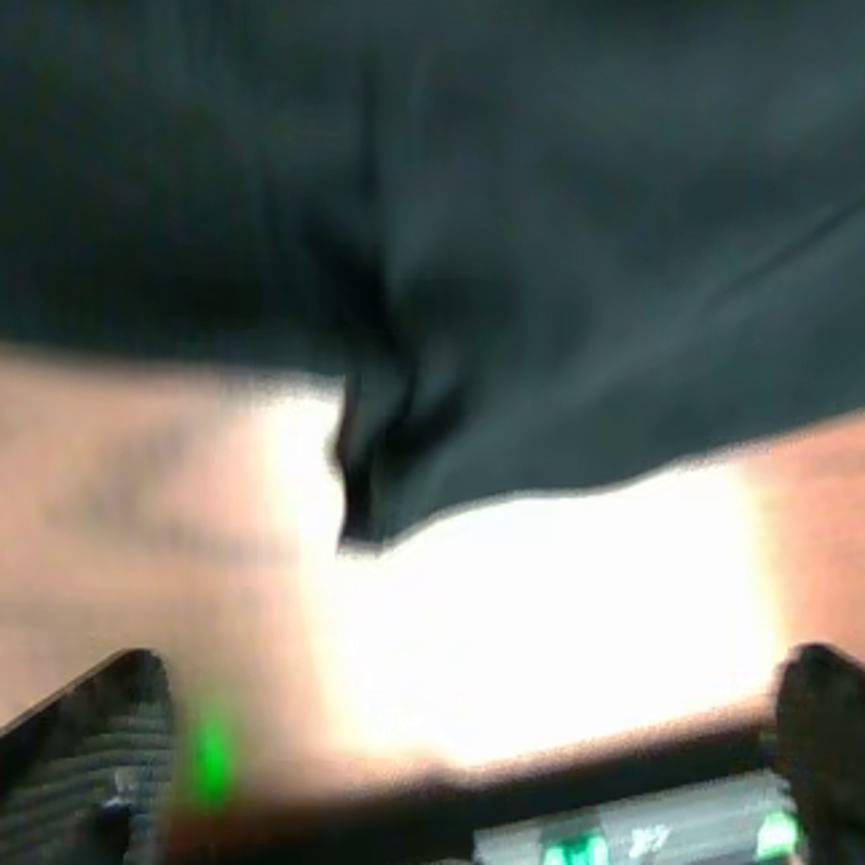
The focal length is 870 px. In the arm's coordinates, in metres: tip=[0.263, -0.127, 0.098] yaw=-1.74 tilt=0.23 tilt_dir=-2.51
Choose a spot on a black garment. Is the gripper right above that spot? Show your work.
Black garment: pixel (587, 167)
Spot straight below the gripper: (392, 266)
Gap right in the image ≈ 0.041 m
Gap up in the image ≈ 0.016 m
Image right, in the arm's axes = (cos(yaw), sin(yaw)) = (cos(-1.74), sin(-1.74)) = (-0.168, -0.986)
Image up, in the arm's axes = (-sin(yaw), cos(yaw)) = (0.986, -0.168)
Move = gap right · image right + gap up · image up = 0.041 · (-0.168, -0.986) + 0.016 · (0.986, -0.168) = (0.009, -0.043) m
New position = tip + move = (0.263, -0.127) + (0.009, -0.043) = (0.272, -0.170) m
Length of the move = √(0.009² + (-0.043)²) = 0.044 m
Lined up (within 0.02 m)? 0.044 ≥ 0.02, so no
